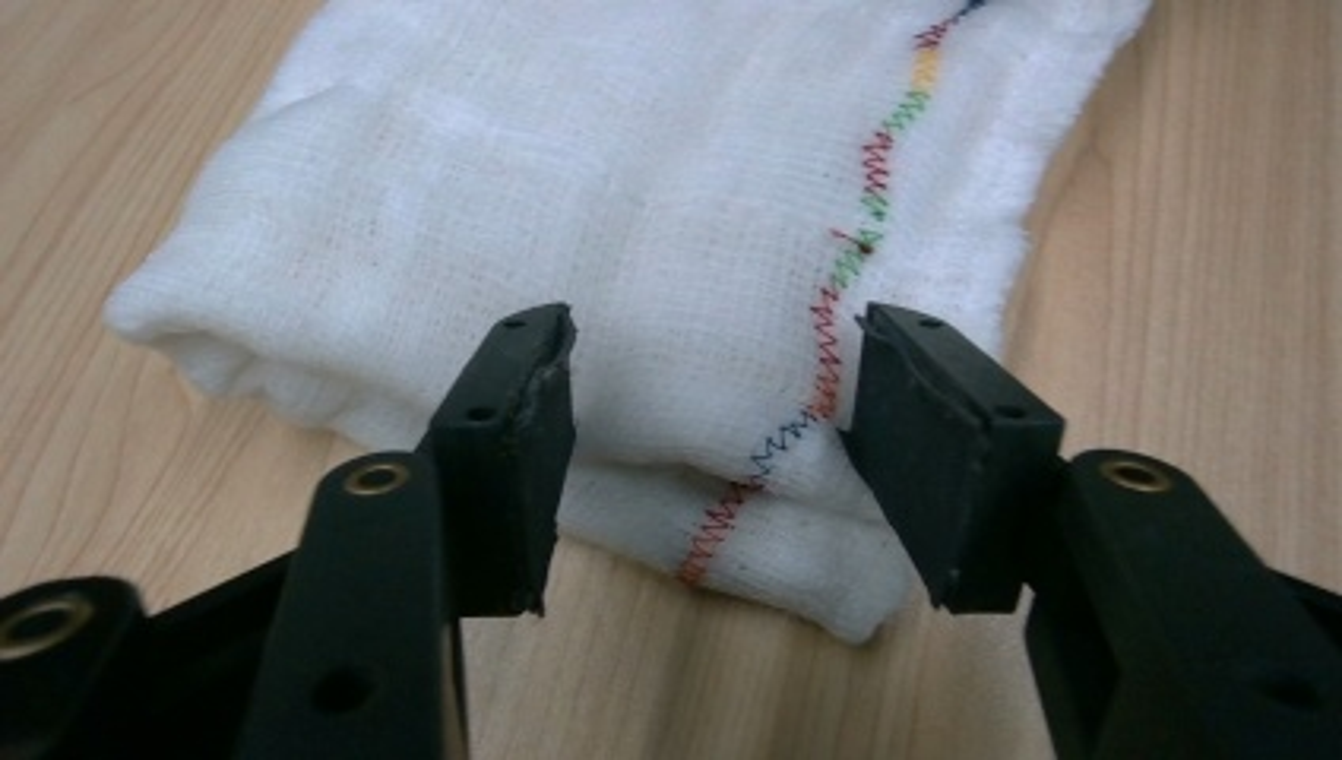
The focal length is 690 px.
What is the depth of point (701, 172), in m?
0.112
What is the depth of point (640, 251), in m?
0.108
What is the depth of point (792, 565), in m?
0.104
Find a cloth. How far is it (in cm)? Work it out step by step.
Pixel: (713, 169)
Endpoints: (296, 45), (999, 325)
Apparent size = √((999 − 296)² + (325 − 45)²) = 757 px
Real size ≈ 13.0 cm
Distance from the camera = focal length × real size / apparent size = 690 × 13.0 / 757 = 11.8 cm
